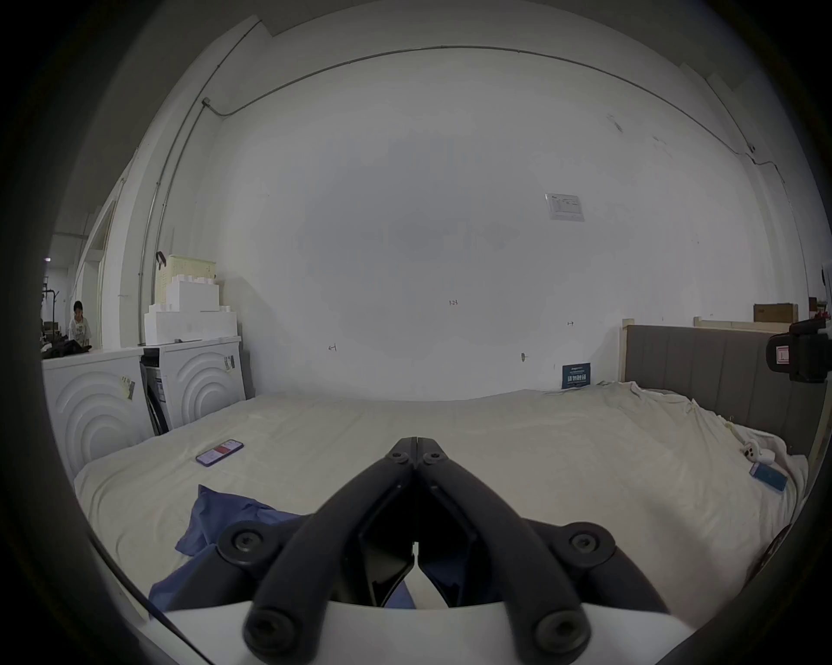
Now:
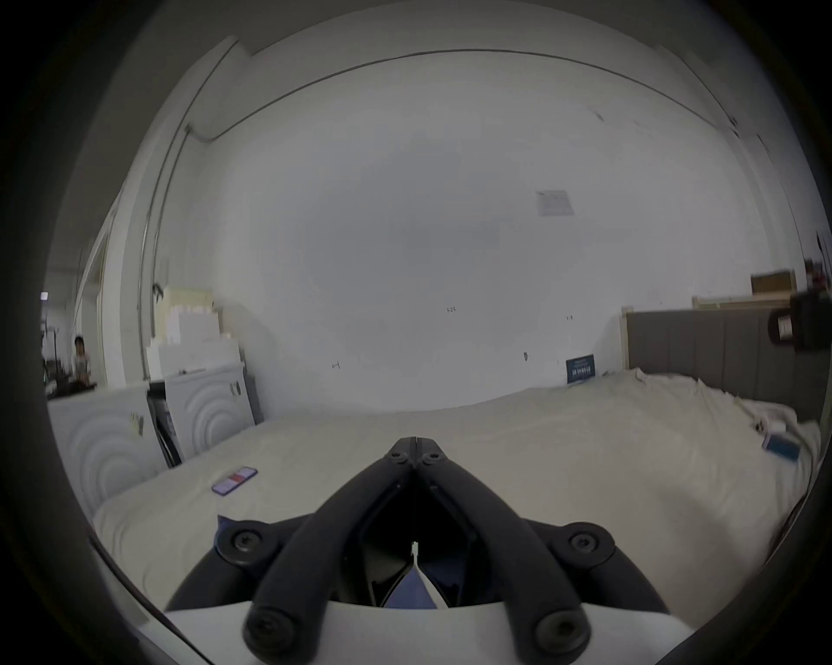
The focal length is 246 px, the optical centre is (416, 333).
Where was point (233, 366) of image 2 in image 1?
[230, 339]
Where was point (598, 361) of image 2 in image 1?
[594, 370]
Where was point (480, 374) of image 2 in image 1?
[476, 370]
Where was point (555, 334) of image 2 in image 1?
[554, 338]
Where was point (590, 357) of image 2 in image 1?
[587, 365]
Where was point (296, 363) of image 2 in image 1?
[293, 341]
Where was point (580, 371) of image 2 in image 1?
[575, 378]
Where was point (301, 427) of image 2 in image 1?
[292, 406]
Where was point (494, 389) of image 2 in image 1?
[488, 387]
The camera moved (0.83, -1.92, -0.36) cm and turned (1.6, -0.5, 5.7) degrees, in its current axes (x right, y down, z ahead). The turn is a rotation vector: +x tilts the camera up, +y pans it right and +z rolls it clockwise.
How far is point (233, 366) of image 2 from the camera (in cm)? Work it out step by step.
In image 1: (230, 339)
Lens distortion: too large to triangulate
Depth by eye ≈ 115.3 cm
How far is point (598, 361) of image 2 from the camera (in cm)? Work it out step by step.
In image 1: (594, 370)
Lens distortion: too large to triangulate
Depth by eye ≈ 109.5 cm
